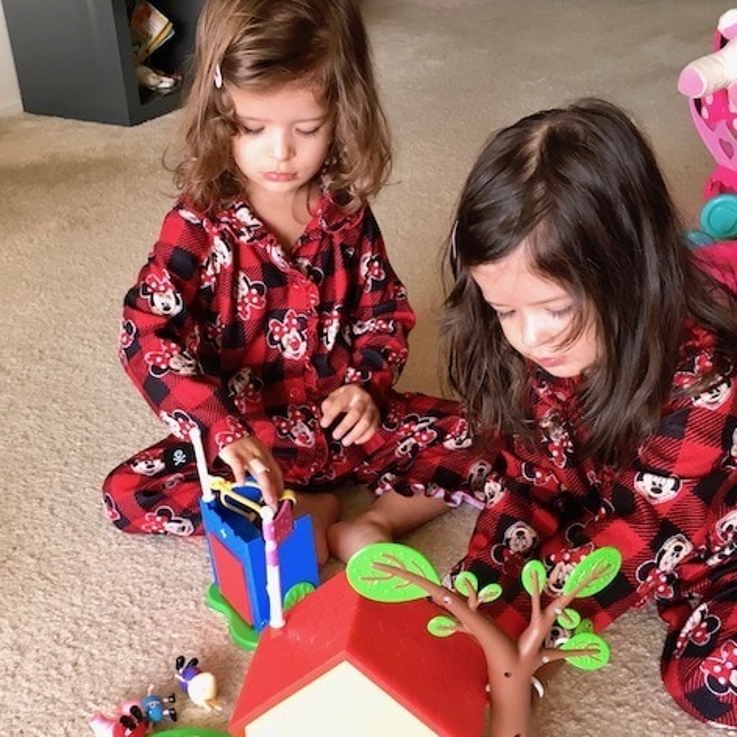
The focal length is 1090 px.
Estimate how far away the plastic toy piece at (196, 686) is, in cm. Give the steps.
Endpoints: (178, 655), (218, 708)
Actual span ≈ 5.2 cm
Apparent span = √((218 - 178)² + (708 - 655)²) = 66 px
Distance from the camera = focal length · actual span / apparent span = 1090 · 5.2 / 66 = 85.9 cm
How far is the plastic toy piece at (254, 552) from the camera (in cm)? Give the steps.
Endpoints: (195, 428), (252, 648)
Actual span ≈ 18.8 cm
Apparent span = √((252 - 195)² + (648 - 428)²) = 227 px
Distance from the camera = focal length · actual span / apparent span = 1090 · 18.8 / 227 = 90.3 cm
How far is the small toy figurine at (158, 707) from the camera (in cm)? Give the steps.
Endpoints: (151, 685), (151, 722)
Actual span ≈ 2.9 cm
Apparent span = 722 - 685 = 37 px
Distance from the camera = focal length · actual span / apparent span = 1090 · 2.9 / 37 = 85.4 cm
